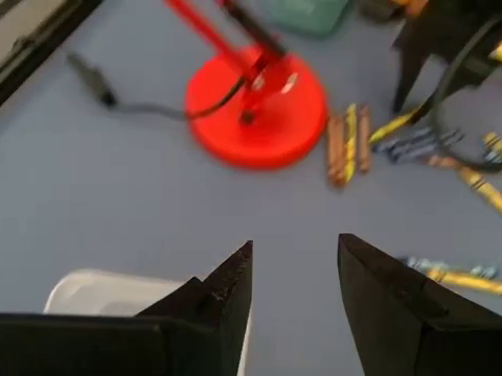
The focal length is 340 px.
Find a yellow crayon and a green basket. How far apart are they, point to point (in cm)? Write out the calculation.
Yellow crayon: at (460, 280), depth: about 29.6 cm
Green basket: at (321, 17), depth: about 39.5 cm
Difference in the image plane: about 30.1 cm
Depth difference = 39.5 - 29.6 = 9.9 cm
Distance = sqrt(difference in the image plane^2 + depth difference^2) = sqrt(30.1^2 + 9.9^2) = 31.7 cm
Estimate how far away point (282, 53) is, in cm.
26.4
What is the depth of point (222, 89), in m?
0.344
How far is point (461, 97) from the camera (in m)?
0.397
